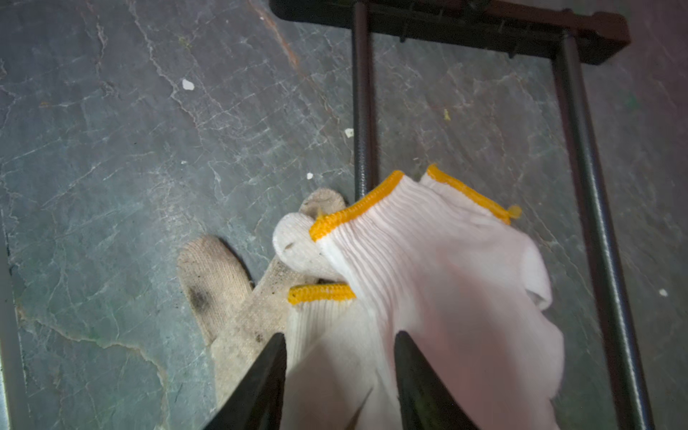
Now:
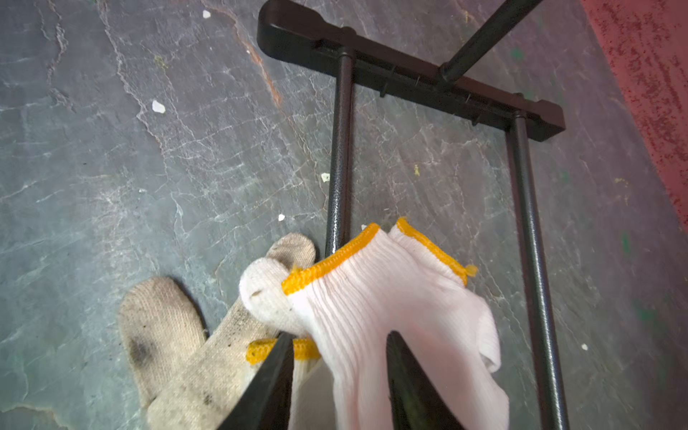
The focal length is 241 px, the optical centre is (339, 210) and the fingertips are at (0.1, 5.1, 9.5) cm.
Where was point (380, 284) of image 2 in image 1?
[409, 226]
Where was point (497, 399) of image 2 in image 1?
[548, 334]
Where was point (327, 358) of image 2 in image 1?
[360, 295]
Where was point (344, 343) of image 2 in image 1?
[376, 281]
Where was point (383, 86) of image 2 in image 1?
[403, 29]
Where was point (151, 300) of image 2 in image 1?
[202, 254]
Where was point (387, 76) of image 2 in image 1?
[406, 16]
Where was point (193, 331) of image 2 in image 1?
[240, 282]
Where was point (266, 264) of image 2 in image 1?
[294, 219]
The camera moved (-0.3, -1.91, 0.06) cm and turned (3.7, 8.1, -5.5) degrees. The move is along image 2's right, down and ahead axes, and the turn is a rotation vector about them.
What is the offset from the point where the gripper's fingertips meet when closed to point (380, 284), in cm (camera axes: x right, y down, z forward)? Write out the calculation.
Match in image 1: (409, 226)
Lens distortion: small, but non-square pixels can throw off triangulation
Depth by eye: about 13.2 cm
Right of the camera: about 2.2 cm
Down from the camera: about 3.8 cm
From the fingertips = (right, down, depth) - fingertips = (2.2, 3.8, 13.2) - (0.1, 5.1, 9.5) = (2.1, -1.3, 3.7) cm
Between the fingers? no
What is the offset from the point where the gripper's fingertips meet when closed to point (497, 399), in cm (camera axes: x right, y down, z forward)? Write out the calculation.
Match in image 1: (548, 334)
Lens distortion: small, but non-square pixels can throw off triangulation
Depth by eye: about 13.1 cm
Right of the camera: about 8.6 cm
Down from the camera: about 9.6 cm
From the fingertips = (right, down, depth) - fingertips = (8.6, 9.6, 13.1) - (0.1, 5.1, 9.5) = (8.5, 4.5, 3.6) cm
Between the fingers? no
